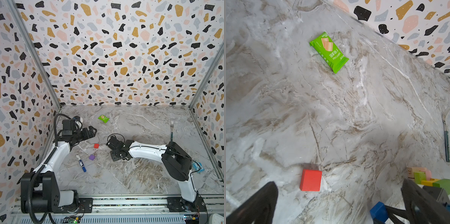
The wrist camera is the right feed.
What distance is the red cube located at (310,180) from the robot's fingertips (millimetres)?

135

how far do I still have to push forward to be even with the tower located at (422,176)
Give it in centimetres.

17.3

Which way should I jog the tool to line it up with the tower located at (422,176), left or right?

right

